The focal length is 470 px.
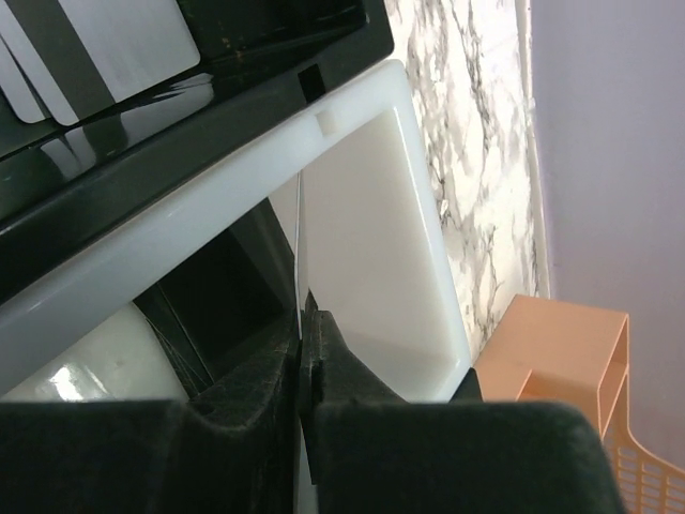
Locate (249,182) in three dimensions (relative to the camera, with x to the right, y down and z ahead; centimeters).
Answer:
(-1.9, -1.5, 9.4)

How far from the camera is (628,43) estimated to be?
0.35 meters

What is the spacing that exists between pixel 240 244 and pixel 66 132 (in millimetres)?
70

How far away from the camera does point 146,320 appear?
0.521ft

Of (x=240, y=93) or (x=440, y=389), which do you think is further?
(x=440, y=389)

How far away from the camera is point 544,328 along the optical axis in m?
0.38

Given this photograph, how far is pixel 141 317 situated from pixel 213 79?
0.276 ft

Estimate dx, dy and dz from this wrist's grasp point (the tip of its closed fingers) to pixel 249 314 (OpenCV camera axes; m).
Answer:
(-0.026, 0.004, 0.039)

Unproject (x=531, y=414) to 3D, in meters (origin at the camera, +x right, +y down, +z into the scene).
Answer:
(0.013, 0.011, 0.033)

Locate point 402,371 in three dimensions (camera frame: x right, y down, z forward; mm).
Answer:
(23, 44, 180)

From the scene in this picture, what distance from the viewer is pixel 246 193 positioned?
3.67 inches

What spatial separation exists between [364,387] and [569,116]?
40.5cm

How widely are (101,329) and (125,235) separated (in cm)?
8.8

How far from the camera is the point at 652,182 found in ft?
1.29

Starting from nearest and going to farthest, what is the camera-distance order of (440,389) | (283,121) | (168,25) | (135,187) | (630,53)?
(135,187)
(283,121)
(168,25)
(440,389)
(630,53)

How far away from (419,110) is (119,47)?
17.7 cm

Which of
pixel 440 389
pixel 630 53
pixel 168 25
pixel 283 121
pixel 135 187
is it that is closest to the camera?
pixel 135 187

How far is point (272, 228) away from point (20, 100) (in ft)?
0.31

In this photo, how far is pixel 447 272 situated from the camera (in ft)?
0.53

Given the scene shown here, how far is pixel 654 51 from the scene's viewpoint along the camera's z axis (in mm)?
347

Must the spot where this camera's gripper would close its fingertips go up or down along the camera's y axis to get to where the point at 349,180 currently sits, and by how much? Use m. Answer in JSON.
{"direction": "up", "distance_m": 0.044}

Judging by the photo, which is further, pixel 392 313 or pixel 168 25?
pixel 392 313

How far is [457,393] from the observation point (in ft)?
0.58

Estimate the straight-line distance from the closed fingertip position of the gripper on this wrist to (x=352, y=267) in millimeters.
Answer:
34

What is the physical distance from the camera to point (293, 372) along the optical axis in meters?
0.10

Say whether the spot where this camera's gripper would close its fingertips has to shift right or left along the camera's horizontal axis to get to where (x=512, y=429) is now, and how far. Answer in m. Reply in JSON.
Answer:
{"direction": "right", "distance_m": 0.023}

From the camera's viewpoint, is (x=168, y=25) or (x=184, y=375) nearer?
(x=168, y=25)
